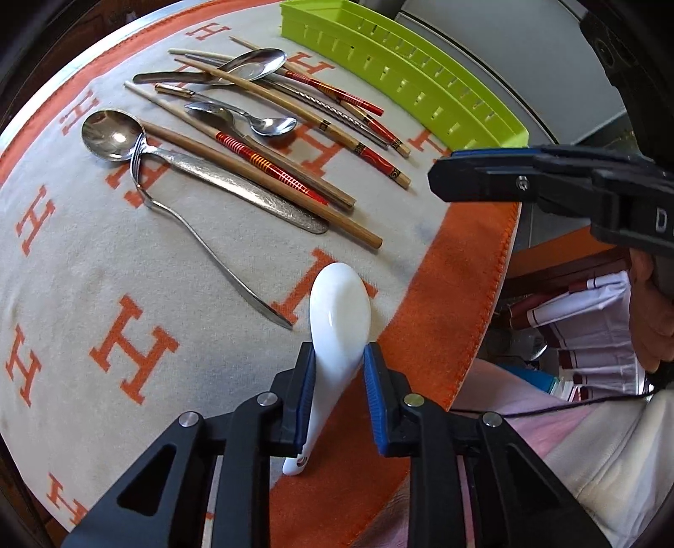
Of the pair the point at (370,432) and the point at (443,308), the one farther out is the point at (443,308).
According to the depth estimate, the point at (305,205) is 13.9 cm from the camera.
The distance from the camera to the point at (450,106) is 16.4 cm.
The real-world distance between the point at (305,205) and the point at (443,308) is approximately 10.6 cm.
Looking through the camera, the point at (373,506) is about 11.9 cm away.
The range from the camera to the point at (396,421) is 7.1 cm.
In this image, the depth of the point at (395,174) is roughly 16.3 cm.
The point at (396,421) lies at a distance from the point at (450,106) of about 22.8 cm.
